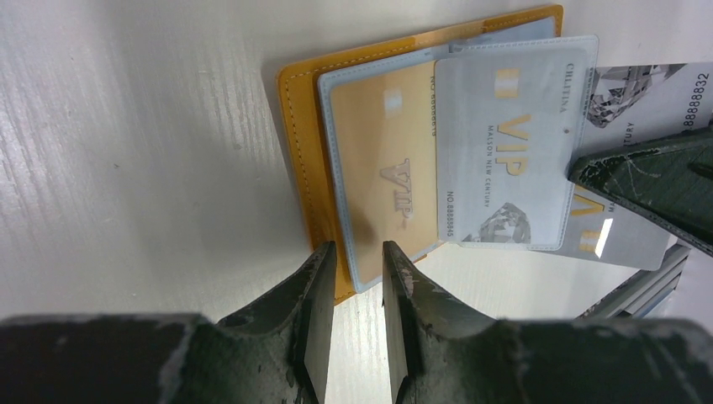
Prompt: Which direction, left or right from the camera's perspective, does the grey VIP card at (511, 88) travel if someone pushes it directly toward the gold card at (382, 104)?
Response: left

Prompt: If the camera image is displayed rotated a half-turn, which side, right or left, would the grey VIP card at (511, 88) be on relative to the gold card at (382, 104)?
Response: left

